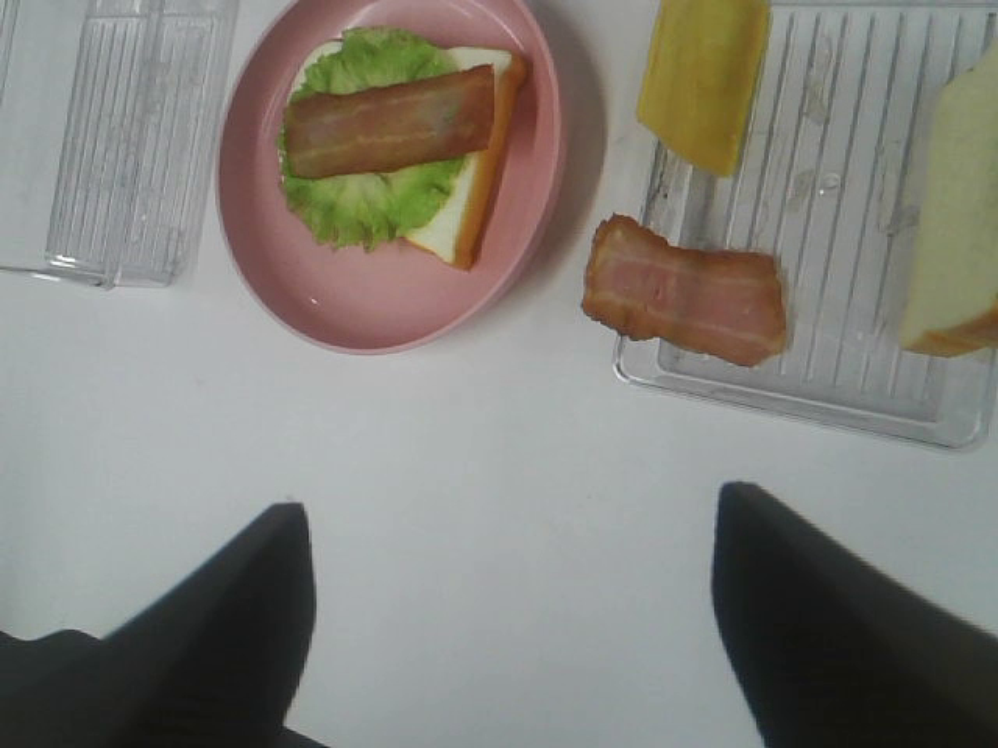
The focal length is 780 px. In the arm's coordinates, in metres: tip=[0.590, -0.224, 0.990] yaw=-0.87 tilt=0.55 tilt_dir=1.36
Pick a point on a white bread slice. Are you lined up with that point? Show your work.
White bread slice: pixel (951, 312)
Going straight down, the gripper lands at: (681, 447)
Gap right in the image ≈ 0.094 m
Gap up in the image ≈ 0.051 m
Image right, in the arm's axes = (cos(yaw), sin(yaw)) = (cos(-0.87), sin(-0.87)) = (0.645, -0.764)
Image up, in the arm's axes = (-sin(yaw), cos(yaw)) = (0.764, 0.645)
Move = gap right * image right + gap up * image up = 0.094 * (0.645, -0.764) + 0.051 * (0.764, 0.645) = (0.100, -0.039) m
Target = tip + move = (0.590, -0.224) + (0.100, -0.039) = (0.690, -0.263) m
Length of the move = sqrt(0.100^2 + (-0.039)^2) = 0.107 m
Lined up (within 0.02 m)? 0.107 >= 0.02, so no
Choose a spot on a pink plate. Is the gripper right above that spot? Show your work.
Pink plate: pixel (385, 299)
Going straight down, the gripper lands at: (681, 447)
Gap right in the image ≈ -0.154 m
Gap up in the image ≈ 0.074 m
Image right, in the arm's axes = (cos(yaw), sin(yaw)) = (cos(-0.87), sin(-0.87)) = (0.645, -0.764)
Image up, in the arm's axes = (-sin(yaw), cos(yaw)) = (0.764, 0.645)
Move = gap right * image right + gap up * image up = -0.154 * (0.645, -0.764) + 0.074 * (0.764, 0.645) = (-0.043, 0.165) m
Target = tip + move = (0.590, -0.224) + (-0.043, 0.165) = (0.547, -0.059) m
Length of the move = sqrt((-0.043)^2 + 0.165^2) = 0.171 m
Lined up (within 0.02 m)? 0.171 >= 0.02, so no
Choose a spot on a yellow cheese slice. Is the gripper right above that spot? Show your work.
Yellow cheese slice: pixel (708, 42)
Going straight down, the gripper lands at: (681, 447)
Gap right in the image ≈ 0.016 m
Gap up in the image ≈ 0.168 m
Image right, in the arm's axes = (cos(yaw), sin(yaw)) = (cos(-0.87), sin(-0.87)) = (0.645, -0.764)
Image up, in the arm's axes = (-sin(yaw), cos(yaw)) = (0.764, 0.645)
Move = gap right * image right + gap up * image up = 0.016 * (0.645, -0.764) + 0.168 * (0.764, 0.645) = (0.139, 0.096) m
Target = tip + move = (0.590, -0.224) + (0.139, 0.096) = (0.729, -0.128) m
Length of the move = sqrt(0.139^2 + 0.096^2) = 0.169 m
Lined up (within 0.02 m)? 0.169 >= 0.02, so no
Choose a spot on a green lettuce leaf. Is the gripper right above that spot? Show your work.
Green lettuce leaf: pixel (351, 209)
Going straight down, the gripper lands at: (681, 447)
Gap right in the image ≈ -0.164 m
Gap up in the image ≈ 0.119 m
Image right, in the arm's axes = (cos(yaw), sin(yaw)) = (cos(-0.87), sin(-0.87)) = (0.645, -0.764)
Image up, in the arm's axes = (-sin(yaw), cos(yaw)) = (0.764, 0.645)
Move = gap right * image right + gap up * image up = -0.164 * (0.645, -0.764) + 0.119 * (0.764, 0.645) = (-0.015, 0.202) m
Target = tip + move = (0.590, -0.224) + (-0.015, 0.202) = (0.575, -0.022) m
Length of the move = sqrt((-0.015)^2 + 0.202^2) = 0.203 m
Lined up (within 0.02 m)? 0.203 >= 0.02, so no
